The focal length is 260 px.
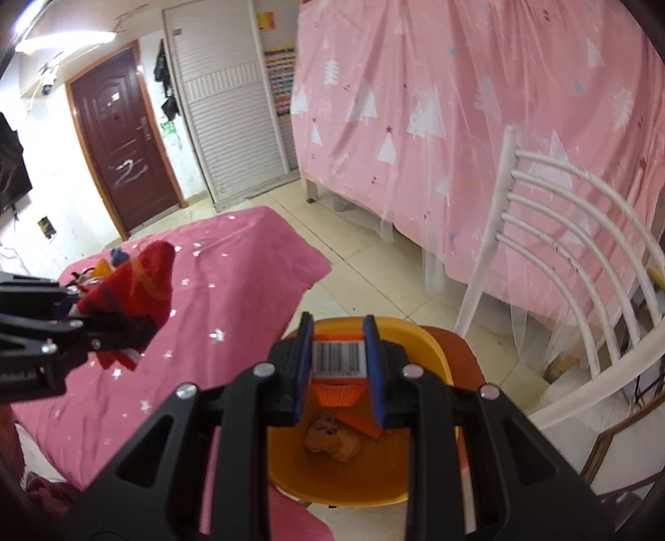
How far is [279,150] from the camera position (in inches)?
84.75

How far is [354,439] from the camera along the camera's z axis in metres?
0.361

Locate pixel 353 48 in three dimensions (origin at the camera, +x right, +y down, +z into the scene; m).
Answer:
(0.076, -1.051, 0.936)

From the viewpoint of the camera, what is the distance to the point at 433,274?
102.1 cm

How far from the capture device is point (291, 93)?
1.930 m

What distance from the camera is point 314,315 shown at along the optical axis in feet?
3.753

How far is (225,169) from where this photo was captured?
6.492ft

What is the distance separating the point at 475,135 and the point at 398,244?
797 millimetres

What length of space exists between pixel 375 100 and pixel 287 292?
3.455 feet

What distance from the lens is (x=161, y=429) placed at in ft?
0.156

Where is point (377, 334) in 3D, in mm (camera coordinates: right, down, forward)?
(16, 29, 100)

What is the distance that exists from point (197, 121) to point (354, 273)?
1.727 metres

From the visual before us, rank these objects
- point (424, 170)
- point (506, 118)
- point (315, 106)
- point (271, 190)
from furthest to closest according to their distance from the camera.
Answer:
point (271, 190) > point (315, 106) > point (424, 170) > point (506, 118)

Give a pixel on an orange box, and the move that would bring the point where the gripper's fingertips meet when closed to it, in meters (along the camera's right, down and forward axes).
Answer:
(338, 366), offset (-0.001, 0.006, -0.032)

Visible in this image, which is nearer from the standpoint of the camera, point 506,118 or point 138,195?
point 506,118

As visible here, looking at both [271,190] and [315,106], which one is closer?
[315,106]

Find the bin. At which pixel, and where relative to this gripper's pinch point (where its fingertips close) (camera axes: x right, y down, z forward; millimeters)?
[341, 479], offset (5, 315, 176)

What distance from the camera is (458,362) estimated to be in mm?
429

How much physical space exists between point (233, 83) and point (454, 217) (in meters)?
1.956
